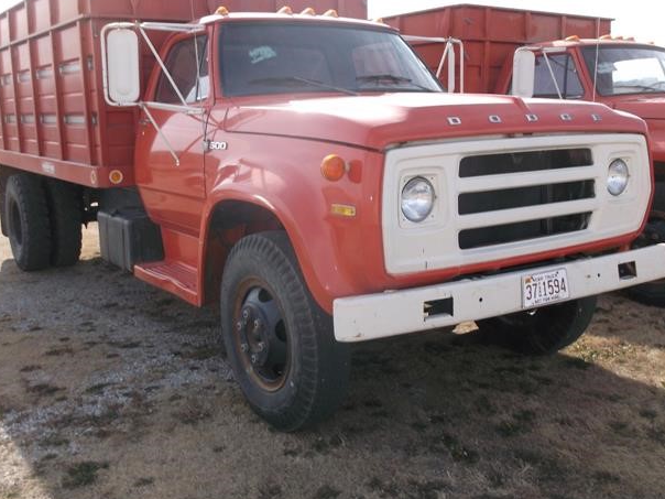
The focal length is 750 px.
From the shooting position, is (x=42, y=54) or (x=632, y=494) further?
(x=42, y=54)

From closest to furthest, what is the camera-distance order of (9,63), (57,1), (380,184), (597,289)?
(380,184) < (597,289) < (57,1) < (9,63)

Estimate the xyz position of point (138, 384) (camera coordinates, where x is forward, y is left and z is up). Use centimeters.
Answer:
(461, 119, -83)

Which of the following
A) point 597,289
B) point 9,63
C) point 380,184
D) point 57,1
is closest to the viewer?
point 380,184

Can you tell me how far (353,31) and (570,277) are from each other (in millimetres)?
2237

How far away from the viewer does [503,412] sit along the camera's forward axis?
4.12 m

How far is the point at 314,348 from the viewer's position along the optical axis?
352cm

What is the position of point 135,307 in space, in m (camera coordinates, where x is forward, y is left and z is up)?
(6.41, 1.68, -0.50)

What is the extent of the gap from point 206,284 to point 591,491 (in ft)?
7.87

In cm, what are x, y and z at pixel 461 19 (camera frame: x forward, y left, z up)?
(786, -135, 240)

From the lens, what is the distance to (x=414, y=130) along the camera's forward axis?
126 inches

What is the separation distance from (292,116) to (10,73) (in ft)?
16.2

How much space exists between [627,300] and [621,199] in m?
2.63

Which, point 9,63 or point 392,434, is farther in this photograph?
point 9,63

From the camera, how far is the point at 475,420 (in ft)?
13.2

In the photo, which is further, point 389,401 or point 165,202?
point 165,202

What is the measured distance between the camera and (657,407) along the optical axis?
13.7ft

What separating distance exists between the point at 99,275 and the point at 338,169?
198 inches

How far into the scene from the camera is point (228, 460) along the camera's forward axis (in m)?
3.61

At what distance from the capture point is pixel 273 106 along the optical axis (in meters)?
4.00

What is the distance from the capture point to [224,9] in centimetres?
470

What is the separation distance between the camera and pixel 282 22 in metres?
4.72

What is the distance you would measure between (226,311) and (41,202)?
429 centimetres
